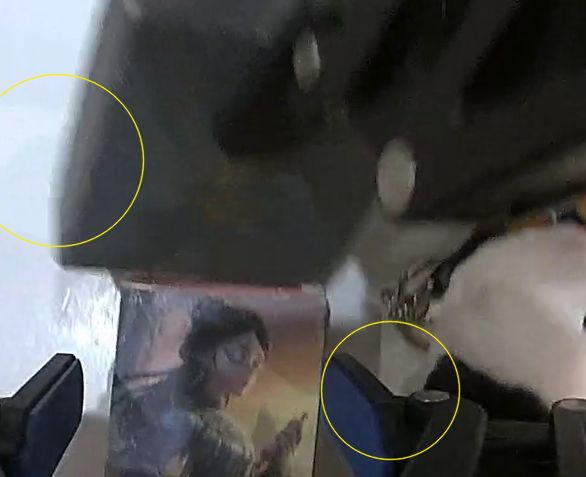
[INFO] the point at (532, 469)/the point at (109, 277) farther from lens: the point at (109, 277)
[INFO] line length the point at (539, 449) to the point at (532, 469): 0.3 cm
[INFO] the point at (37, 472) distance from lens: 10.0 cm
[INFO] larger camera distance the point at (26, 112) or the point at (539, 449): the point at (26, 112)
